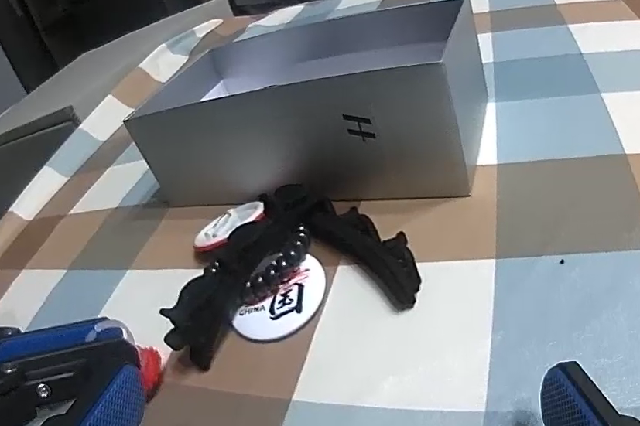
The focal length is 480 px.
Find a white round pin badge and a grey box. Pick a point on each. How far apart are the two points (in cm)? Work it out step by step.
White round pin badge: at (278, 316), depth ≈ 17.8 cm
Grey box: at (373, 103), depth ≈ 18.8 cm
Difference across the image ≈ 9.1 cm
Depth difference = 18.8 - 17.8 = 1.0 cm
Total distance = √(difference across the image² + depth difference²) = √(9.1² + 1.0²) = 9.2 cm
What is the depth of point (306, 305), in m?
0.18
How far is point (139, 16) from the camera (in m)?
1.86
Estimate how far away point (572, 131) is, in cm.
21.8
